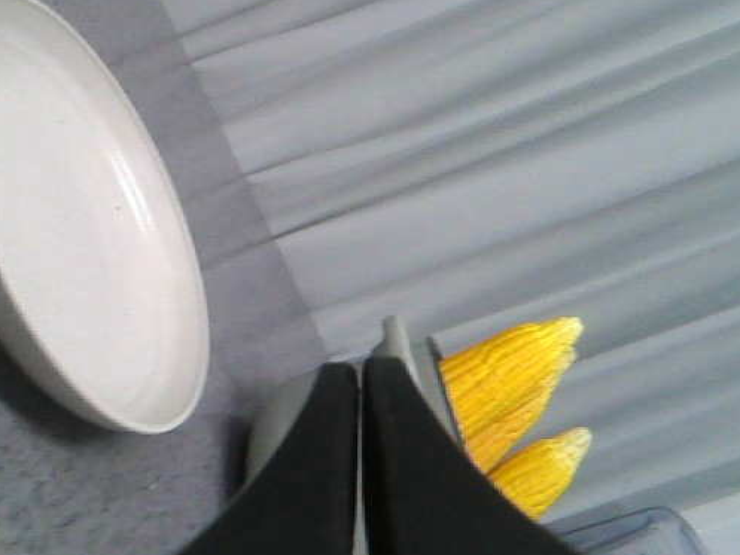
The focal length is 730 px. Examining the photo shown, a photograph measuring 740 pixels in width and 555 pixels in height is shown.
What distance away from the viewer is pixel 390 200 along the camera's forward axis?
2.686 feet

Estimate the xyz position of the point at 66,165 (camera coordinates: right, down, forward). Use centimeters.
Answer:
(-13.8, -5.1, 32.8)

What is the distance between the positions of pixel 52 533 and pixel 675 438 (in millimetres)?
956

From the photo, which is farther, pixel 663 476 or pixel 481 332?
pixel 663 476

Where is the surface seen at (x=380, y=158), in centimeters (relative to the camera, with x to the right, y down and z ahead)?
(1.1, -12.6, 77.1)

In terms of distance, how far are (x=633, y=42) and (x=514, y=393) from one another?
1.491 ft

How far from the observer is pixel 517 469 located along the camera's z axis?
0.560 meters

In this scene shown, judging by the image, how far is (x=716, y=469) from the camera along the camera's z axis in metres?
1.070

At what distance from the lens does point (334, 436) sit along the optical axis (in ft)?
0.300

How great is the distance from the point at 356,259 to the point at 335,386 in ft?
2.417

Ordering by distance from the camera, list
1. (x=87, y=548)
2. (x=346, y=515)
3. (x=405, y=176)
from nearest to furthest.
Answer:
1. (x=346, y=515)
2. (x=87, y=548)
3. (x=405, y=176)

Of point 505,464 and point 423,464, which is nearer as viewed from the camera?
point 423,464

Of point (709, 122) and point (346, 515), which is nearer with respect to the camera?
point (346, 515)

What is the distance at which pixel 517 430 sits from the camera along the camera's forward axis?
56.0 centimetres

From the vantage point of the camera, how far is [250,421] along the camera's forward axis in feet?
1.616

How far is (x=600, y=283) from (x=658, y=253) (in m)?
0.076

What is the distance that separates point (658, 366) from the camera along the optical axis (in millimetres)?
971

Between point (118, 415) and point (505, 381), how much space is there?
27.6 centimetres

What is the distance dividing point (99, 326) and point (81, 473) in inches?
2.47

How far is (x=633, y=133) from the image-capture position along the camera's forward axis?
0.812 metres

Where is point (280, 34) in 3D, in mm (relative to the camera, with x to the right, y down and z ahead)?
(-88, -238, 703)

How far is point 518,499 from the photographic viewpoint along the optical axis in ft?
1.809

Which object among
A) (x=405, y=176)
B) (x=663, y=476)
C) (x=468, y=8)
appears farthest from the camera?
(x=663, y=476)
